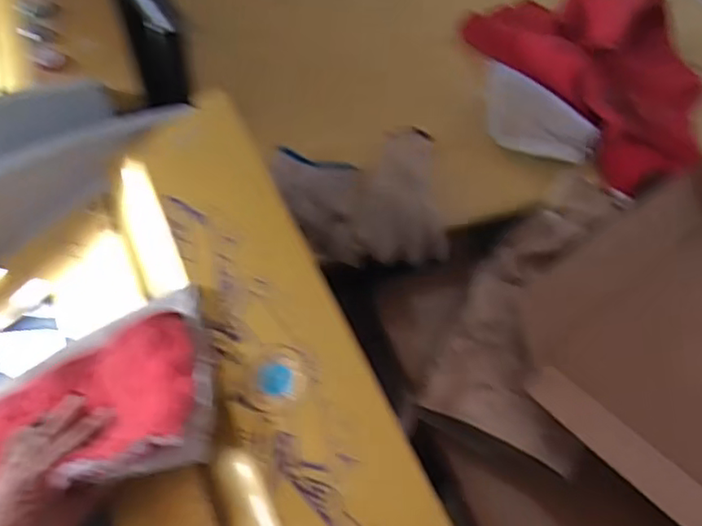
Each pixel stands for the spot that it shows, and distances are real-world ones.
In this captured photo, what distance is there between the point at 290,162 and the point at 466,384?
1.098ft

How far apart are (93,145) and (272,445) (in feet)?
1.15

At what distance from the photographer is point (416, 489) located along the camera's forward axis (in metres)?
0.41

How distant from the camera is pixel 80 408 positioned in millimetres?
494

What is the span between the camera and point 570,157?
2.543 ft

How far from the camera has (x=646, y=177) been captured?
81.0cm

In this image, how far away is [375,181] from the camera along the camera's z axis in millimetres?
748

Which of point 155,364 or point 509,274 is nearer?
point 155,364

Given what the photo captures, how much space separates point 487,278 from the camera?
0.78 m

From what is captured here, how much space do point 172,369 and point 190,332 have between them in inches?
1.22

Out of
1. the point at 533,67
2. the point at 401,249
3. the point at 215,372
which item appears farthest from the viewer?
the point at 533,67

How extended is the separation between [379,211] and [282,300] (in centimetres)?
27.2

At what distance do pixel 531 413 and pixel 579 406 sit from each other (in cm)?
5.0

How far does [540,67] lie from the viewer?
0.80m

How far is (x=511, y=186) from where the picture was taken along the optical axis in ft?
2.63

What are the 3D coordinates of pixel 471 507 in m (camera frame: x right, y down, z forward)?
(0.136, 0.275, 0.701)

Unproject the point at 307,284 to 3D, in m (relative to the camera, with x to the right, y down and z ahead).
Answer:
(-0.035, 0.017, 0.494)

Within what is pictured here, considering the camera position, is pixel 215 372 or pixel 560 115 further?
pixel 560 115

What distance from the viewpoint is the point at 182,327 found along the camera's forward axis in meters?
0.47

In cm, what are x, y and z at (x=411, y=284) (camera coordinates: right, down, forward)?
(8.0, 2.9, 82.4)

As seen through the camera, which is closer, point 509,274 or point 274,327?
point 274,327

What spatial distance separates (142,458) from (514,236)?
0.54 meters

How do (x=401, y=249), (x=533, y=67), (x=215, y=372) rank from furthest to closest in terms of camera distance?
(x=533, y=67)
(x=401, y=249)
(x=215, y=372)
